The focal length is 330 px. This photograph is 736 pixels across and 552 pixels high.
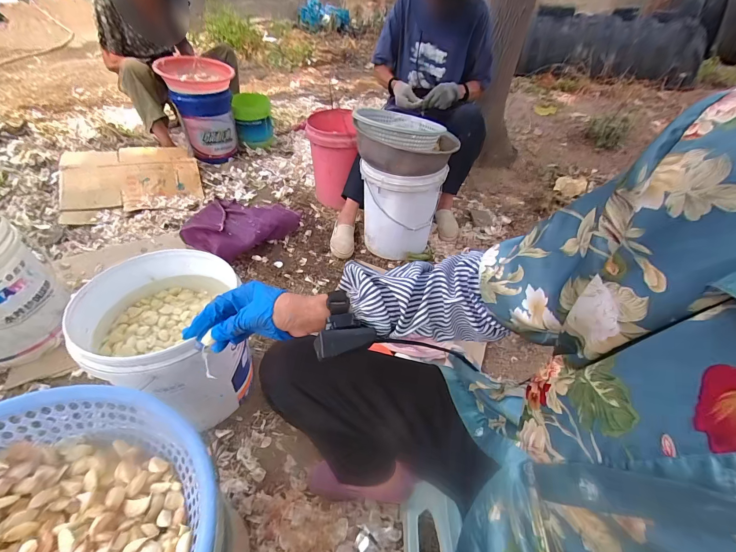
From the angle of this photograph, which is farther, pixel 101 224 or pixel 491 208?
pixel 491 208

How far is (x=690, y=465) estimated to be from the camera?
15.6 centimetres

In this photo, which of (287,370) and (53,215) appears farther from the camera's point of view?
(53,215)

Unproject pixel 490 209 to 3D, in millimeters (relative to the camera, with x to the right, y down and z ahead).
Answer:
(635, -344, 1699)

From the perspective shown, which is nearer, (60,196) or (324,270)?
(324,270)

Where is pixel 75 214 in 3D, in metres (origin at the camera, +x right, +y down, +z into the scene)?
(-1.247, -0.261, 1.391)

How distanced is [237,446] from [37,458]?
1.344ft

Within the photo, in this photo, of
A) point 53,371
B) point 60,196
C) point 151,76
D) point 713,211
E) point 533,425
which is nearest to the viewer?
point 713,211

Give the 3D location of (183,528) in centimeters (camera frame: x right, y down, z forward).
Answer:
(-22.1, 30.3, 39.1)

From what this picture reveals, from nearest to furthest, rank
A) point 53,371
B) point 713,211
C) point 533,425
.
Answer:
point 713,211 < point 533,425 < point 53,371

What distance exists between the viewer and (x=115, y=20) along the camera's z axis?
166.5 cm

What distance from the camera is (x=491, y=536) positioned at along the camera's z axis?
0.31m

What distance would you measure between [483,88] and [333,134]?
0.83m

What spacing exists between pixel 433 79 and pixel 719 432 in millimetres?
1685

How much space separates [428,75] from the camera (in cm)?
150.2

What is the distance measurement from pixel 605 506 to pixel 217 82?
2.19 meters

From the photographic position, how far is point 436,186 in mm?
1134

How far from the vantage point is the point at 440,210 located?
1517mm

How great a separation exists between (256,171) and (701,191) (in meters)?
1.95

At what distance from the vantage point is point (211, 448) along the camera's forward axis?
0.76m

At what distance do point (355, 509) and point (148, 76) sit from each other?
2.07 m

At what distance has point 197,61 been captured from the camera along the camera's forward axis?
181.2 cm

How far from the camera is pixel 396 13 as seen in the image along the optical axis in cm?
141.8
